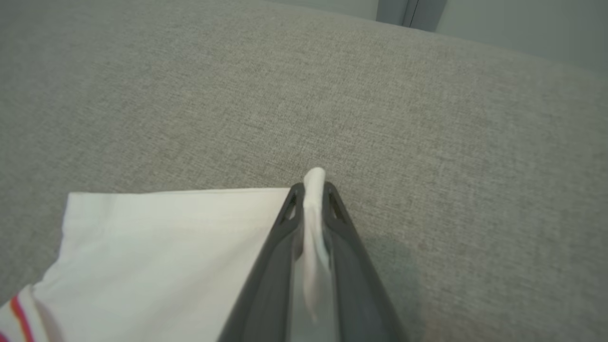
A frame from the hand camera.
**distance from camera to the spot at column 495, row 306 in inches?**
2.8

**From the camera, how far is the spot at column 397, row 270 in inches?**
3.2

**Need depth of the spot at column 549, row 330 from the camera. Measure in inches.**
2.7

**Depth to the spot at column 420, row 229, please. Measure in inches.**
3.4

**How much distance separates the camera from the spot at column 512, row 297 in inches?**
2.9

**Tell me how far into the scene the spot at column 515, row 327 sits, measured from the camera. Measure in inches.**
2.7

